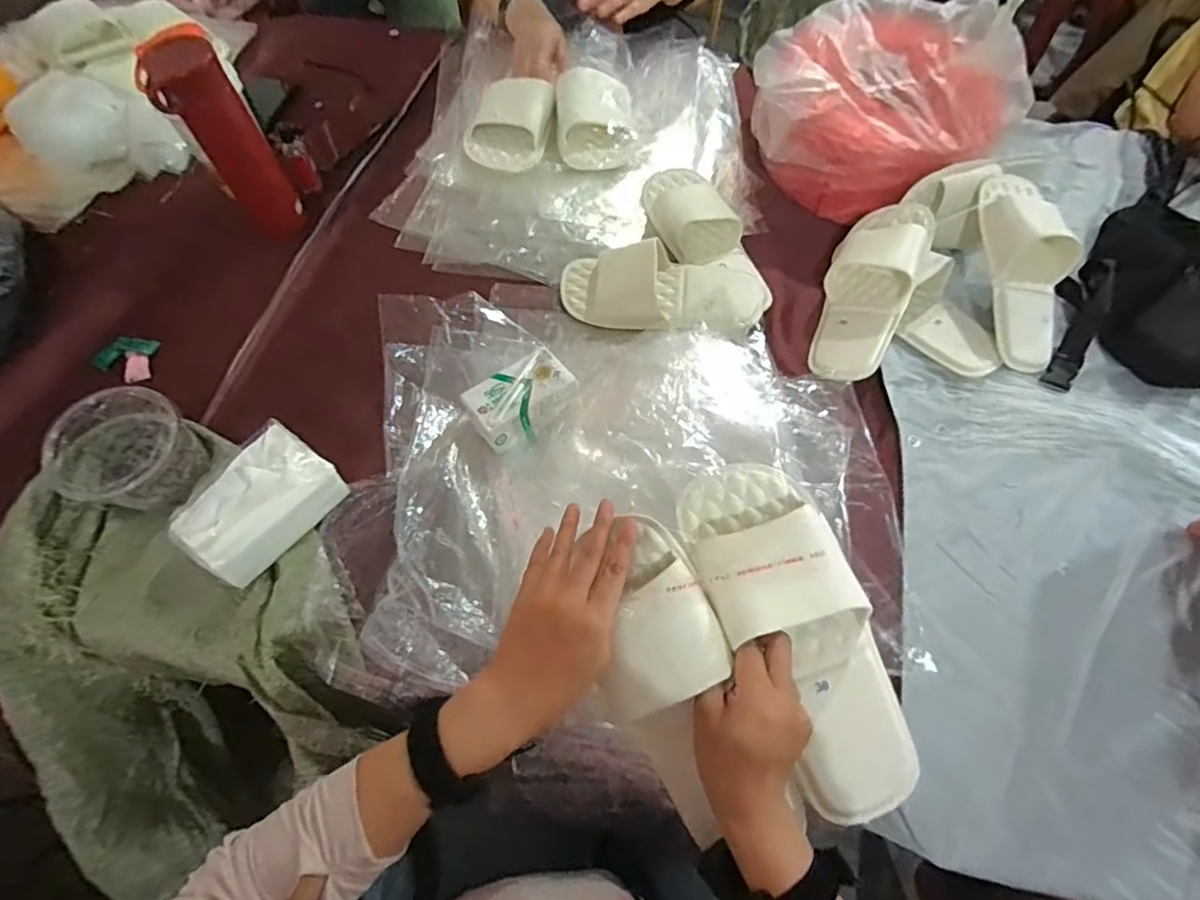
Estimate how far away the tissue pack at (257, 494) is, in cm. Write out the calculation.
Edges: (194, 562), (316, 452)
Physical size across the line of sight ≈ 15.5 cm
Size in the image = √((316 - 194)² + (562 - 452)²) = 164 px
Focal length ≈ 570 px
Distance from the camera = focal length · physical size / size in the image = 570 · 15.5 / 164 = 53.9 cm
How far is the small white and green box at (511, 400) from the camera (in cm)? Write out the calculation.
Edges: (476, 429), (569, 370)
Physical size across the line of sight ≈ 11.7 cm
Size in the image = √((569 - 476)² + (429 - 370)²) = 110 px
Distance from the camera = focal length · physical size / size in the image = 570 · 11.7 / 110 = 60.6 cm
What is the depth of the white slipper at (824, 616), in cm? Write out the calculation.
Edges: (718, 468), (887, 813)
Physical size across the line of sight ≈ 28.6 cm
Size in the image = √((887 - 718)² + (813 - 468)²) = 384 px
Distance from the camera = focal length · physical size / size in the image = 570 · 28.6 / 384 = 42.5 cm
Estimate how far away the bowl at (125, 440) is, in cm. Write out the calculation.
Edges: (40, 452), (210, 452)
Physical size across the line of sight ≈ 16.7 cm
Size in the image = 210 - 40 = 170 px
Distance from the camera = focal length · physical size / size in the image = 570 · 16.7 / 170 = 56.0 cm
